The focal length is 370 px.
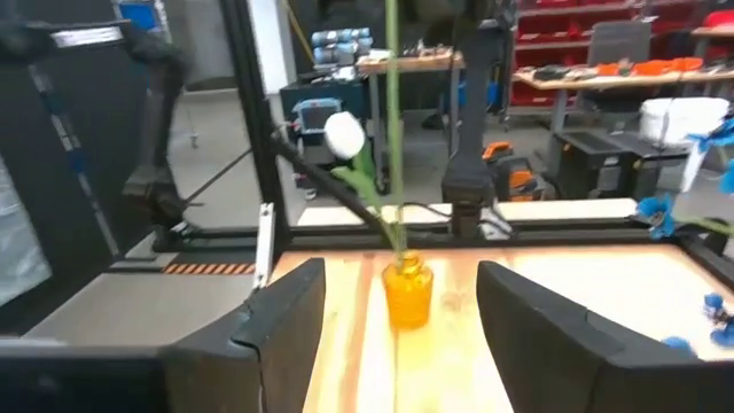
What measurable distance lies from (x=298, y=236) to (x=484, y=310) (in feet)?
2.26

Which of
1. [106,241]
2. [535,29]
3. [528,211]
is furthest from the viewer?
[535,29]

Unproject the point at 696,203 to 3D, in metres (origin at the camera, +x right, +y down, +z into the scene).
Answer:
(2.234, -0.031, 2.508)

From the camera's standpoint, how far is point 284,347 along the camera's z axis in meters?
0.07

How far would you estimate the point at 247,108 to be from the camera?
2.003 ft

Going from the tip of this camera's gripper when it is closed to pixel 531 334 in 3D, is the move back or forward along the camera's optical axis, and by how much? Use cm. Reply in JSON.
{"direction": "back", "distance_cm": 3.3}

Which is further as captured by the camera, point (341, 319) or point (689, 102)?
point (689, 102)

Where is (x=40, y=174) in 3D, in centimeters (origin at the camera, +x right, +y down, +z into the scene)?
(-174.2, -17.6, 195.1)

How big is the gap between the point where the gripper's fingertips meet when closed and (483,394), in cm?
39.7

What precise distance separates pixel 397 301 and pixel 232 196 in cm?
288.2

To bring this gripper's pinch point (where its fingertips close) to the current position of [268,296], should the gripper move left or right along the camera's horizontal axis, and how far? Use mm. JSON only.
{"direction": "left", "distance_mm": 31}

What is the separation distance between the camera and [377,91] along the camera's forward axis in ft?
8.69

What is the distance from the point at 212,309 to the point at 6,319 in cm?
91.7

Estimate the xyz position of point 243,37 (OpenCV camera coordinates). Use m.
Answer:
(-0.192, -0.262, 0.566)

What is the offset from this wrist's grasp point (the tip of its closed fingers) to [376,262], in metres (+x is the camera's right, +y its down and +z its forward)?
(0.004, 0.081, 0.578)

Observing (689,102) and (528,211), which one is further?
(689,102)

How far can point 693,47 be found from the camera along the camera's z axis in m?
3.31

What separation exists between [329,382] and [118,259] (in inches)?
99.30

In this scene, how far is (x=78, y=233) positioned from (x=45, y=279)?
318mm

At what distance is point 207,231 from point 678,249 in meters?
0.91

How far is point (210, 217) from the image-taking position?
283.2cm

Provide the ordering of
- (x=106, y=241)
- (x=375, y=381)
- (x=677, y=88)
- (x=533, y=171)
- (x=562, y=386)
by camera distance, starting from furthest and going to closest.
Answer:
(x=677, y=88), (x=106, y=241), (x=533, y=171), (x=375, y=381), (x=562, y=386)

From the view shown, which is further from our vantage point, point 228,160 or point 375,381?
point 228,160

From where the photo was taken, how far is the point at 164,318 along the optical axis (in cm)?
184.2

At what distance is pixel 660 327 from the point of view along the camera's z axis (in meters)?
0.50

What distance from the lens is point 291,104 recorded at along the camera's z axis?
2.69 m

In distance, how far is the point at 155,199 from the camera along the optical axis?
0.70 m
